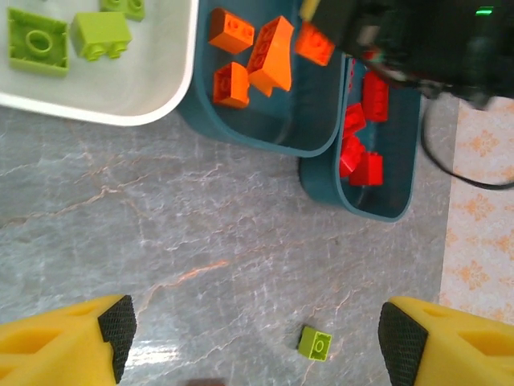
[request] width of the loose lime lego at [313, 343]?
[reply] The real-world width of the loose lime lego at [313, 343] is close to 0.040 metres.
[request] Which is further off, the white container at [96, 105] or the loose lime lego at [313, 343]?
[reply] Comparing how far the white container at [96, 105] and the loose lime lego at [313, 343] are from the camera, the farther is the loose lime lego.
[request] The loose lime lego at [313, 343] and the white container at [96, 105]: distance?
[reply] The direct distance between the loose lime lego at [313, 343] and the white container at [96, 105] works out to 0.333 metres.
